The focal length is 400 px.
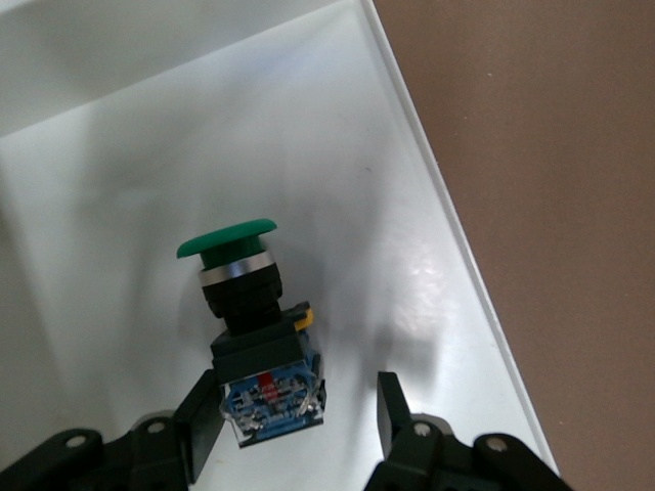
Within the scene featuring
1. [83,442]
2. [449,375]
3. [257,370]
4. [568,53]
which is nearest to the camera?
[83,442]

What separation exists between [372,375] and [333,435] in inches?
1.19

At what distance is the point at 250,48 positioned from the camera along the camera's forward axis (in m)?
0.171

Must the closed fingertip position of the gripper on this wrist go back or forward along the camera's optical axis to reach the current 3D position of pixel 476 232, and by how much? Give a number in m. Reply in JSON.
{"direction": "forward", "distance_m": 0.077}

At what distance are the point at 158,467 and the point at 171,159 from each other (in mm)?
123

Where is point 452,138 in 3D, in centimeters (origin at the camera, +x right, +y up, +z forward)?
(7.5, 6.7, 24.2)

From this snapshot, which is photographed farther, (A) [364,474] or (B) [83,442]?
(A) [364,474]

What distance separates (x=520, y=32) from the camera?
24.1 cm

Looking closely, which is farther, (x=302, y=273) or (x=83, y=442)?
(x=302, y=273)

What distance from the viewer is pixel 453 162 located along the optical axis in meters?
0.242

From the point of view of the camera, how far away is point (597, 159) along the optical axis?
0.779 ft

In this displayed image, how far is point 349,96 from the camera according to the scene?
17.0 centimetres

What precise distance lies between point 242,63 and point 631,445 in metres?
0.301

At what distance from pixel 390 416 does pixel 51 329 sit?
149 mm

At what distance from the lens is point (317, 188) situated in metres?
0.170

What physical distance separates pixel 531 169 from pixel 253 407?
0.685ft

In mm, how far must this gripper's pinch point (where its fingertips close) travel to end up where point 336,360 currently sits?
18

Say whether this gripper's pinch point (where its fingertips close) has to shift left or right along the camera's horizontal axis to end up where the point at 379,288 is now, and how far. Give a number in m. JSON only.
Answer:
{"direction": "right", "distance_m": 0.032}

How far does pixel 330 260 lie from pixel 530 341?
149 millimetres

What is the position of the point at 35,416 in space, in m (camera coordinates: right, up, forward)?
(-0.127, -0.073, 0.170)

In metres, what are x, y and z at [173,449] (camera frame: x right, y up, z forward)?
(-0.041, -0.054, 0.104)

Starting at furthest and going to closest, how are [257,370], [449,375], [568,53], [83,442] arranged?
[568,53] > [449,375] > [257,370] > [83,442]

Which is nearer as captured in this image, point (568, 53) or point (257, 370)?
point (257, 370)

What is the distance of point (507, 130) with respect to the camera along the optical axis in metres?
0.241

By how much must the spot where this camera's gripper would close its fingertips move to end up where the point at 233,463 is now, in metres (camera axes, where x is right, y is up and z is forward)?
(-0.031, -0.034, 0.005)

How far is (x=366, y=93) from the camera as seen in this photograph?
0.556 ft

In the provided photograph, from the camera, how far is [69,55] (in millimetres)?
141
